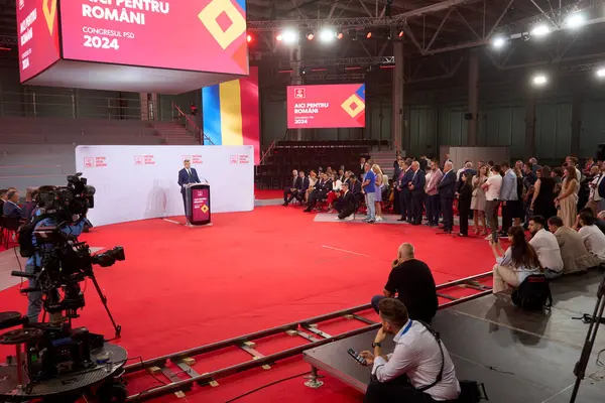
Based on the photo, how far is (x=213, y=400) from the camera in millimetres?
3645

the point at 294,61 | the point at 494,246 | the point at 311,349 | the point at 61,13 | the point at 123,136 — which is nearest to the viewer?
the point at 311,349

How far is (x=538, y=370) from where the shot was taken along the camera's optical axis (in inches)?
153

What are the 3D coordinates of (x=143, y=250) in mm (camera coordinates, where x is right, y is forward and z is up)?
(-3092, 9078, -952)

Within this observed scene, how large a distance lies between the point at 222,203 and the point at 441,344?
474 inches

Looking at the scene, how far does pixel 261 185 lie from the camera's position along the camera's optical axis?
22.9 m

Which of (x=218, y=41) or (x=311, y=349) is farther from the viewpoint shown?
(x=218, y=41)

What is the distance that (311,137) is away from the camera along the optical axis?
90.8 feet

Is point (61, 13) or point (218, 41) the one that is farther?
point (218, 41)

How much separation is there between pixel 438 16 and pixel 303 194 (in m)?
10.8

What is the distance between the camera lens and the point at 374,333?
4.46m

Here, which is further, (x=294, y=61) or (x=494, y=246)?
(x=294, y=61)

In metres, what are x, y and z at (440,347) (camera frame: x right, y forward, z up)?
(0.86, 2.91, -0.91)

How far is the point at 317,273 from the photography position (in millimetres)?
7332

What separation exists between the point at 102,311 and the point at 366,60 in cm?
1848

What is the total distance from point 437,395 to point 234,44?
26.1 feet

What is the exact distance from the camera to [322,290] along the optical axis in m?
6.44

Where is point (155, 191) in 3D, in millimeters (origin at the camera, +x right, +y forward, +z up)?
(-4125, 13109, 269)

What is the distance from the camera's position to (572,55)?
2302 centimetres

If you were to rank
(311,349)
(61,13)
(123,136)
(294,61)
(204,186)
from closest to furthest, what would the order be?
1. (311,349)
2. (61,13)
3. (204,186)
4. (123,136)
5. (294,61)

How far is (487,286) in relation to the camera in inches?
260

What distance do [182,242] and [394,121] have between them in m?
15.1

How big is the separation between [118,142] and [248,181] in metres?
6.02
